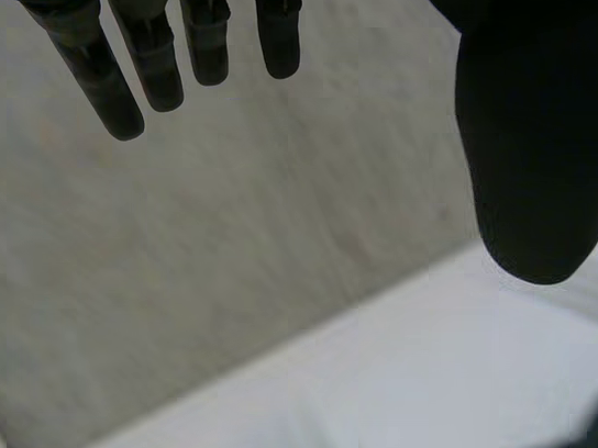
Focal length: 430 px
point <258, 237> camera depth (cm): 68
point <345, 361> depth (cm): 60
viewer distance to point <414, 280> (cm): 73
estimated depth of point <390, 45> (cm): 69
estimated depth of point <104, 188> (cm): 61
